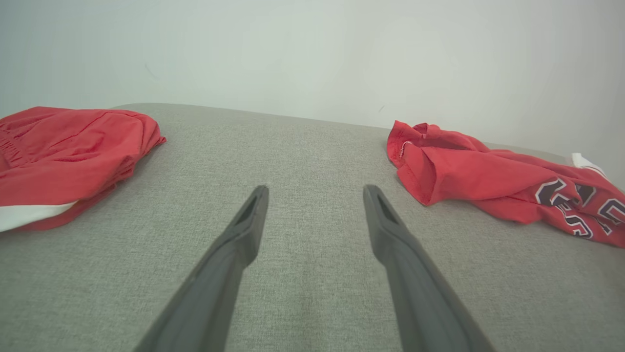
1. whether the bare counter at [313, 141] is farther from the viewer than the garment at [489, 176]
Yes
